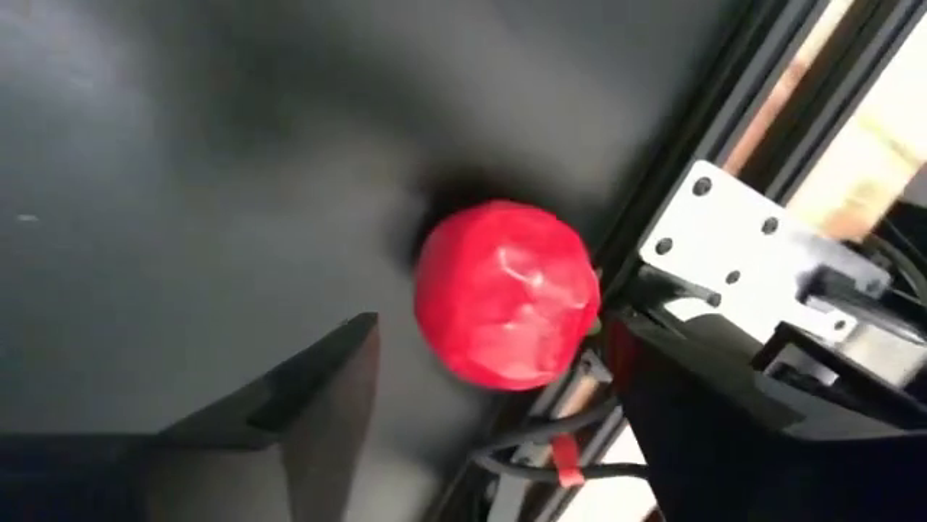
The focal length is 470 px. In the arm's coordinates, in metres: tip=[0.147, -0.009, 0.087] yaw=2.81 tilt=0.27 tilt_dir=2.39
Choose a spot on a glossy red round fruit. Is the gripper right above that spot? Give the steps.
Glossy red round fruit: at (507, 297)
Where the gripper would land: (427, 197)
Offset right in the picture ≈ 0.016 m
Offset up in the picture ≈ -0.017 m
Picture right, in the arm's axes = (cos(yaw), sin(yaw)) = (cos(2.81), sin(2.81)) = (-0.946, 0.326)
Picture up, in the arm's axes = (-sin(yaw), cos(yaw)) = (-0.326, -0.946)
Move = offset right * picture right + offset up * picture up = 0.016 * (-0.946, 0.326) + (-0.017) * (-0.326, -0.946) = (-0.010, 0.021) m
Target = tip + move = (0.147, -0.009) + (-0.010, 0.021) = (0.137, 0.012) m
Distance to move = sqrt((-0.010)^2 + 0.021^2) = 0.023 m
Lined up (within 0.02 m)? 0.023 >= 0.02, so no
